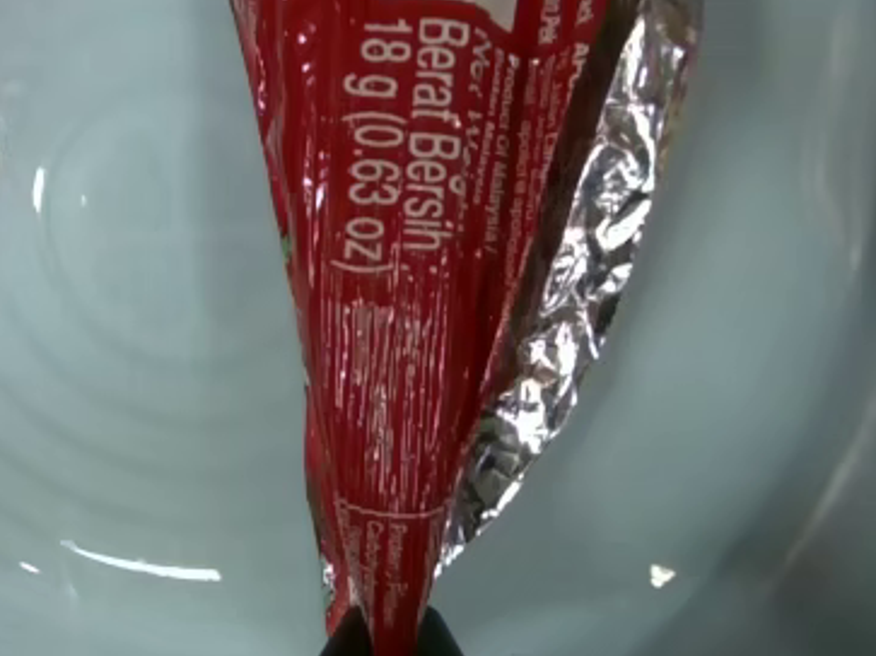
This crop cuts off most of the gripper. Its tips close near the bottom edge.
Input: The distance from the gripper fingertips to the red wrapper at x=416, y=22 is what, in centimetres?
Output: 6.9
